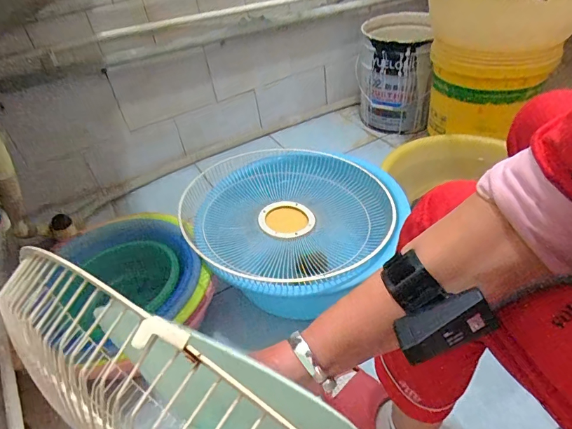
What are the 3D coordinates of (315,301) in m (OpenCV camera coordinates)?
(0.052, 0.154, 0.703)

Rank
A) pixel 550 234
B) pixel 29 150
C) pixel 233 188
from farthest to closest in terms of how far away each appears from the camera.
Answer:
pixel 29 150 → pixel 233 188 → pixel 550 234

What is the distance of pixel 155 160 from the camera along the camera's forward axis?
1.26m

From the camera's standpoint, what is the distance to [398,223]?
780mm

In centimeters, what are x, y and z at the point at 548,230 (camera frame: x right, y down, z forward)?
(19.2, 1.2, 29.2)

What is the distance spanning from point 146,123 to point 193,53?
24.7cm

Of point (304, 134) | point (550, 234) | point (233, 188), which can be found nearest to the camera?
point (550, 234)

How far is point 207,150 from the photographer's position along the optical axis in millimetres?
1349

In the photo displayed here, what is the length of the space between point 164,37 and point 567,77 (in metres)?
1.04

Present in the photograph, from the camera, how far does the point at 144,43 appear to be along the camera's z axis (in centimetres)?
105.4

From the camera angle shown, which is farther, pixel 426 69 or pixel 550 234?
pixel 426 69

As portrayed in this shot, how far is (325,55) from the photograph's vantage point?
4.599 feet

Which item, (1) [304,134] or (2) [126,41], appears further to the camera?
(1) [304,134]

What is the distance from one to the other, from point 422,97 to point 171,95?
2.567 ft

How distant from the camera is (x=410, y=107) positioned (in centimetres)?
129.4

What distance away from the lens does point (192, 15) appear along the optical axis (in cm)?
110.6

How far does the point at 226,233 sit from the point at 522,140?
1.802 feet

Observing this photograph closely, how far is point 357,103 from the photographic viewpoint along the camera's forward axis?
61.09 inches

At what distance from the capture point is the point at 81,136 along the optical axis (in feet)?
3.53

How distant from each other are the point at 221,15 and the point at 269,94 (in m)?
0.31

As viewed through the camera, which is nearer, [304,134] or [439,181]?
[439,181]

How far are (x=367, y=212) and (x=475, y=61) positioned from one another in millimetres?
514

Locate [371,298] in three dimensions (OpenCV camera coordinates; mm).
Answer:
(73, 72, 341)
